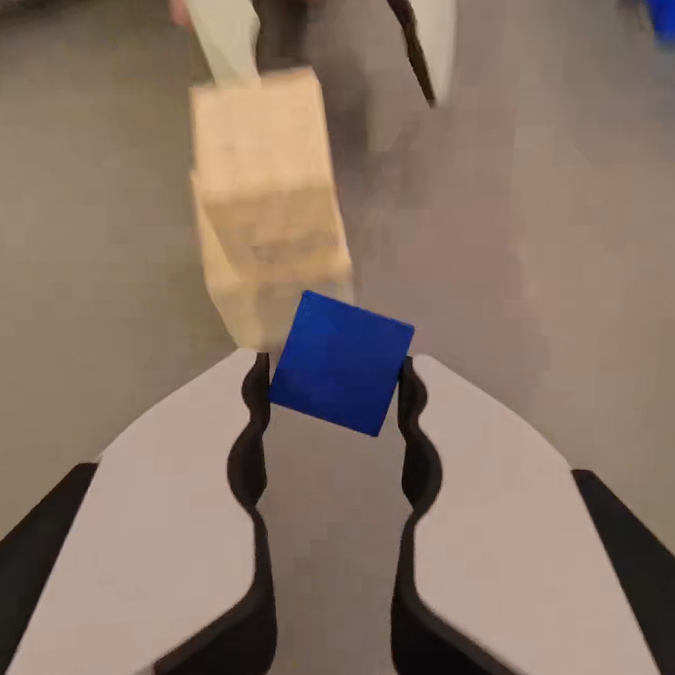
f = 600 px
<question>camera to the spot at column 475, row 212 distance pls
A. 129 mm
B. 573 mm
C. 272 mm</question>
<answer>C.</answer>
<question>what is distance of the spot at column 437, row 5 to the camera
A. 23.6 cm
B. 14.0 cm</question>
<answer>A.</answer>
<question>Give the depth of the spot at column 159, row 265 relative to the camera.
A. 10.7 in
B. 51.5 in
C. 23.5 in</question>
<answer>A.</answer>
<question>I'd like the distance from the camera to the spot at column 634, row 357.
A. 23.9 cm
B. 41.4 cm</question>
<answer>A.</answer>
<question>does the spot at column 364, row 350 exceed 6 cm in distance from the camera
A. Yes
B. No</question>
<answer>A.</answer>
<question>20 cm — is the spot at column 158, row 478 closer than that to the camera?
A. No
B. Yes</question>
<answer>B.</answer>
